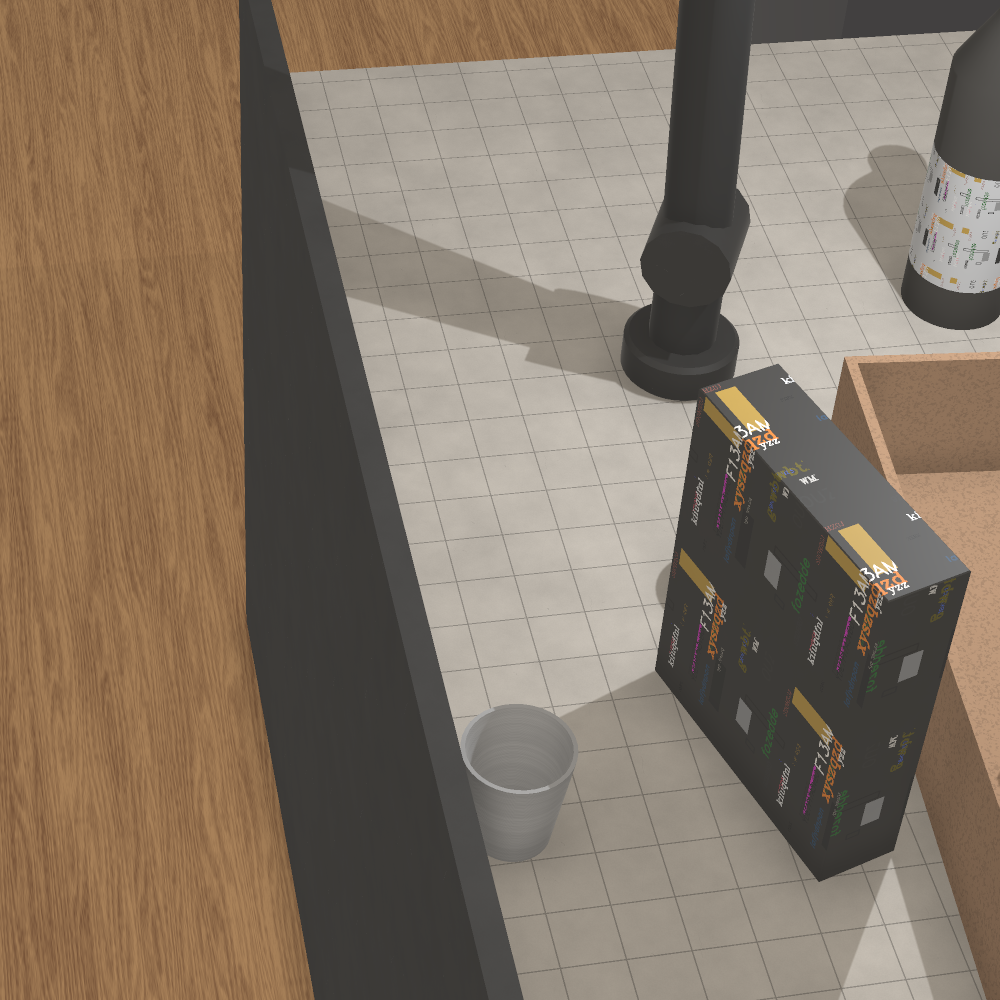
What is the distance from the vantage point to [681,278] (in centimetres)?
190.0

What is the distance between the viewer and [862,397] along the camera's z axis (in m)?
1.811

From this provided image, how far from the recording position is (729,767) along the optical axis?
5.574 feet

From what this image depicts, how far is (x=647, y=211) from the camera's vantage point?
2.162 metres

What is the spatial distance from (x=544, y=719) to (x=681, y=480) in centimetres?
35.4

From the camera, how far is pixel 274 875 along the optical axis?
253.5 centimetres

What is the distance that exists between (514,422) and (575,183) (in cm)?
33.0

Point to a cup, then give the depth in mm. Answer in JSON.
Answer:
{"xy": [518, 763], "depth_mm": 1642}

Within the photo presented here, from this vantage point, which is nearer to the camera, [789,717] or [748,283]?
[789,717]

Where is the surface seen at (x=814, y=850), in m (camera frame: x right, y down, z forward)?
(0.209, 0.233, 1.622)

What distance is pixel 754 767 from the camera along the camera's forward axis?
1665 millimetres

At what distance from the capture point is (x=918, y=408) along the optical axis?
6.166ft

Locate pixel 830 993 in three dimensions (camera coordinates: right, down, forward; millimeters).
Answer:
(212, 316, 1566)

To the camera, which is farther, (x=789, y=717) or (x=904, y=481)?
(x=904, y=481)

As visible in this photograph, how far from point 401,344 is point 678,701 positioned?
1.424ft

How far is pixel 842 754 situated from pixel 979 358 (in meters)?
0.430

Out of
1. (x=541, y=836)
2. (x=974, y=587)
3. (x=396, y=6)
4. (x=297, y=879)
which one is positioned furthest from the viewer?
(x=396, y=6)

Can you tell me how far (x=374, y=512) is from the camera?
1693 millimetres
